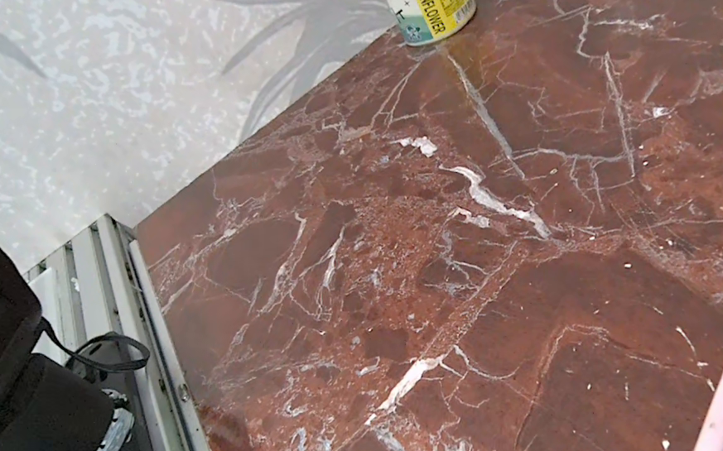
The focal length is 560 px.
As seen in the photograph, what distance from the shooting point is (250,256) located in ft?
1.58

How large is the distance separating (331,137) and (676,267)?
35.4 cm

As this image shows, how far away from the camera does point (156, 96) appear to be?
65.9 centimetres

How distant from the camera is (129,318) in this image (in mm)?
512

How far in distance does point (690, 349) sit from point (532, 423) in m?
0.08

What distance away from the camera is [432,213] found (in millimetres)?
398

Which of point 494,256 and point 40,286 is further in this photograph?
point 40,286

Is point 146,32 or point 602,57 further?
point 146,32

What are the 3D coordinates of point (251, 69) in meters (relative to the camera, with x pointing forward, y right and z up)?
(0.682, -0.111, 0.157)

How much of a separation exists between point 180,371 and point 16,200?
1.059ft

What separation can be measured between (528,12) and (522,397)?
38.1 cm

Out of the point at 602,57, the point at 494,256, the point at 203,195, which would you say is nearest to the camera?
the point at 494,256

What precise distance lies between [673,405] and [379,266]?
0.21m

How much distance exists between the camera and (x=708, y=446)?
0.633 ft

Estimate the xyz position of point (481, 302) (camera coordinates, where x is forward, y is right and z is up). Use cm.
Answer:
(31.8, 7.1, -4.2)

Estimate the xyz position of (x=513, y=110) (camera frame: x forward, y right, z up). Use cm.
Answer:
(43.0, 12.0, 8.3)

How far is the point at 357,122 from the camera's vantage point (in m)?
0.54

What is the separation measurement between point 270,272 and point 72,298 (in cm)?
23.5

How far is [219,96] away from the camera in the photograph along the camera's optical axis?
2.234ft

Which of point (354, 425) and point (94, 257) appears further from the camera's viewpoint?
point (94, 257)

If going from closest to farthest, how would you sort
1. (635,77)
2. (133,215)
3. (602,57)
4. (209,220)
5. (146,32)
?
(635,77), (602,57), (209,220), (146,32), (133,215)

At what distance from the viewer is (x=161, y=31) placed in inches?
25.18

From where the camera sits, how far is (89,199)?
2.207ft
